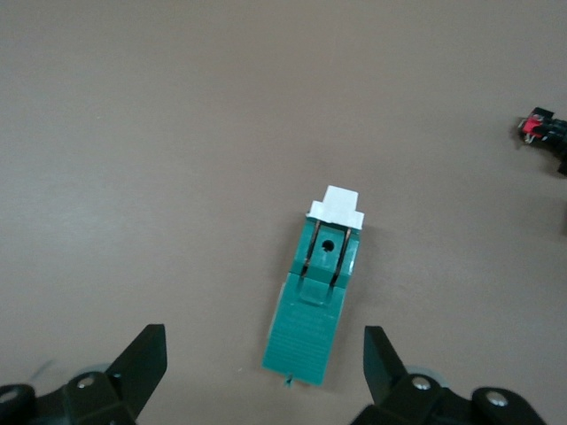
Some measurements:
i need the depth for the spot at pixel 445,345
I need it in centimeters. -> Roughly 26.5 cm
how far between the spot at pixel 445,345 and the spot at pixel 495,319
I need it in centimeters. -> Roughly 4.8 cm
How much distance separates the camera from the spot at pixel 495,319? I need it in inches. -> Roughly 10.7 in
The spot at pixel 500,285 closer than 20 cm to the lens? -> Nope
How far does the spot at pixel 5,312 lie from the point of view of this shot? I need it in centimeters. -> Roughly 27.0 cm
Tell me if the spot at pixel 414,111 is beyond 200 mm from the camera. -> Yep
